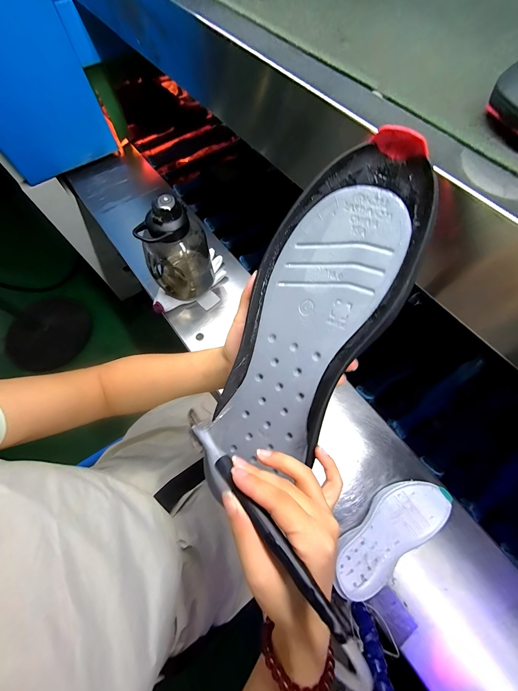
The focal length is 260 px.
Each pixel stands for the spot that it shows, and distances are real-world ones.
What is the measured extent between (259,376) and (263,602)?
16.6 cm

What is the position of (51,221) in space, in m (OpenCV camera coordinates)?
(-0.681, -0.408, 0.849)

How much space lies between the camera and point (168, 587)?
0.797ft

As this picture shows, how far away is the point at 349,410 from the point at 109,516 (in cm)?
43.7

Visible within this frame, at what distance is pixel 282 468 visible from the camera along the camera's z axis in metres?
0.208

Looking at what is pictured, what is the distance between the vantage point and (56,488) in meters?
0.206

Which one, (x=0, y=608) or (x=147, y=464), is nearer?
(x=0, y=608)

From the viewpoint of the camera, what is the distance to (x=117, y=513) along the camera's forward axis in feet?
0.780

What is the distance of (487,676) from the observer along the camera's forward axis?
381mm

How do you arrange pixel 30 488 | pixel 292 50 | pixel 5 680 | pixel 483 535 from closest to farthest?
pixel 5 680, pixel 30 488, pixel 292 50, pixel 483 535

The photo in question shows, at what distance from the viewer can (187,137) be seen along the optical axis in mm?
974

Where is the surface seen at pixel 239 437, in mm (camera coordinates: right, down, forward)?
(-21, 97, 273)

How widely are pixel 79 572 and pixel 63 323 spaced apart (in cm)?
146.2

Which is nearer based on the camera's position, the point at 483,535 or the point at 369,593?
the point at 369,593

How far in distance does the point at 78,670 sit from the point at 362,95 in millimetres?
465

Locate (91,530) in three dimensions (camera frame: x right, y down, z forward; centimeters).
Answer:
(-13.1, 14.5, 20.2)

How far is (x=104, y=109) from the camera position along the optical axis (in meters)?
0.764

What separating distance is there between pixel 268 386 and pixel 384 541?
0.382 metres

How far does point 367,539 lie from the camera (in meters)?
0.426

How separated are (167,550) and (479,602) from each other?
20.21 inches

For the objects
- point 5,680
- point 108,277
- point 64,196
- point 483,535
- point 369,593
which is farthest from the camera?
point 108,277

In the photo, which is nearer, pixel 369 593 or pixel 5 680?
pixel 5 680

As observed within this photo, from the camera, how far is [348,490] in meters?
0.481
